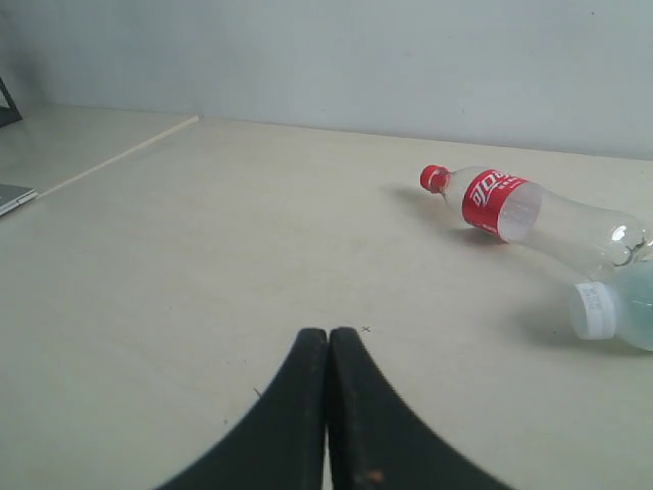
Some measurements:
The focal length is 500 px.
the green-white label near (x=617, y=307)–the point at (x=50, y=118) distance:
135.3 cm
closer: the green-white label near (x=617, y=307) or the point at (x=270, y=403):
the point at (x=270, y=403)
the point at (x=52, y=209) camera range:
79.1 cm
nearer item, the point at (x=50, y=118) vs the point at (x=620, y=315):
the point at (x=620, y=315)
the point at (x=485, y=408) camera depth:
35.5 cm
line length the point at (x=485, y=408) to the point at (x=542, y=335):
8.6 cm
